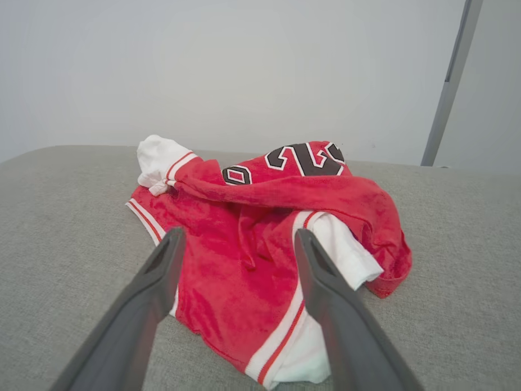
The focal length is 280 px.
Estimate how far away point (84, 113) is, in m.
0.830
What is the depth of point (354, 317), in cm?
7.0
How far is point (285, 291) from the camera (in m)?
0.207
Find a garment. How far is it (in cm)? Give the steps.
Position in the image: (250, 225)
Opposite edges: (183, 323), (326, 142)
Size in pixels = sqrt((326 - 183)**2 + (323 - 142)**2) = 231 px
Physical size ~ 21.4 cm
Depth = focal length * physical size / size in pixels = 280 * 21.4 / 231 = 25.9 cm
